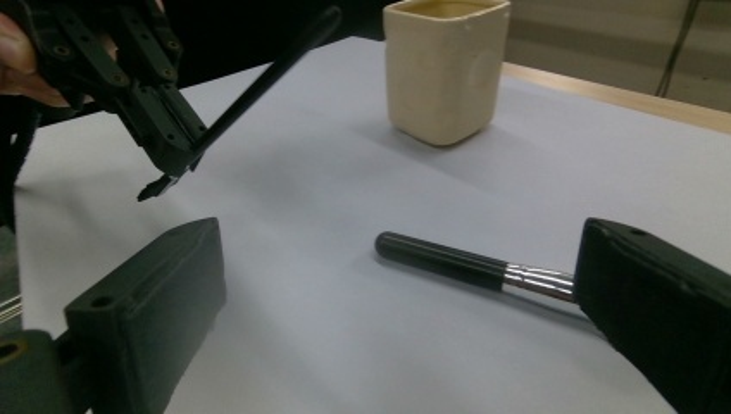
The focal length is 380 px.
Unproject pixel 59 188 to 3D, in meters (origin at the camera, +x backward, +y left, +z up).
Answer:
(-0.333, 0.274, 0.016)

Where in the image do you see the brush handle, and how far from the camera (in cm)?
[440, 259], 21.7 cm

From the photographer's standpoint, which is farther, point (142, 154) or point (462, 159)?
point (142, 154)

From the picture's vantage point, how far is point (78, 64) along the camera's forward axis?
6.61 inches

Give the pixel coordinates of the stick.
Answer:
[259,85]

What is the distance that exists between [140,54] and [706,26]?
1449mm

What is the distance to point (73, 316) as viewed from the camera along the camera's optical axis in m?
0.055

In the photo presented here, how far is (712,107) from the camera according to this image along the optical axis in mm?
1128

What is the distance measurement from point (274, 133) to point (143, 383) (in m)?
0.344

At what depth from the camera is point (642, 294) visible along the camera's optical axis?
73mm

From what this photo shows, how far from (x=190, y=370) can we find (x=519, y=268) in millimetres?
179

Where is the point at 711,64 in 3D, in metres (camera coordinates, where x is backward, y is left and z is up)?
(-1.085, -1.008, 0.412)

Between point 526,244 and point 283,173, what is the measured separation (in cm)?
20.1

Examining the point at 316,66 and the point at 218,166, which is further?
the point at 316,66

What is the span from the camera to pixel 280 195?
29.8 centimetres

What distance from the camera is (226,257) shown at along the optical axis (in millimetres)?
249

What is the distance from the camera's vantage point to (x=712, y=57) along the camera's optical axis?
42.38 inches

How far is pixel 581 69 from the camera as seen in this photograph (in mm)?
1336

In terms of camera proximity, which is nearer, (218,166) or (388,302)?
(388,302)
